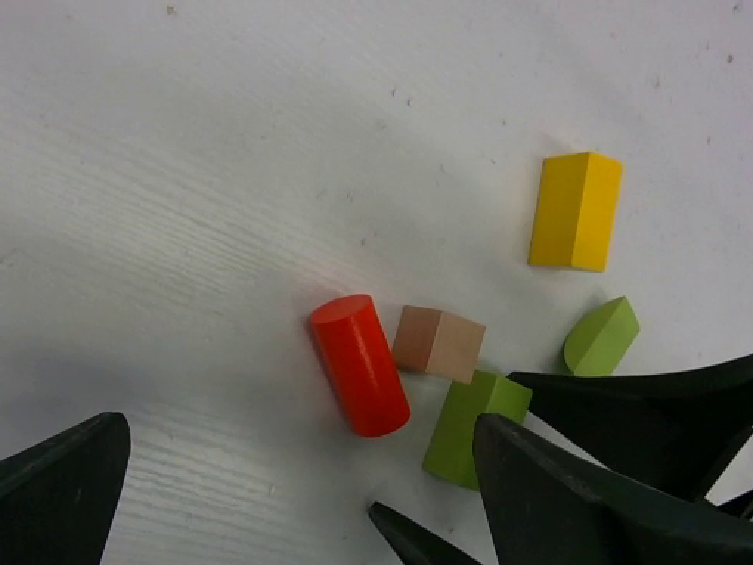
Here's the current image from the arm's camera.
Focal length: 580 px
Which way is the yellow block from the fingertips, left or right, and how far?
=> Just about 11.9 cm right.
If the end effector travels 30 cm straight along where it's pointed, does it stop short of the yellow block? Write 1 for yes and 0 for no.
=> 0
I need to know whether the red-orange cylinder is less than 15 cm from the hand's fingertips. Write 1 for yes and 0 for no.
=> 1
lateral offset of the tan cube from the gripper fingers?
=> From here, 5.2 cm right.
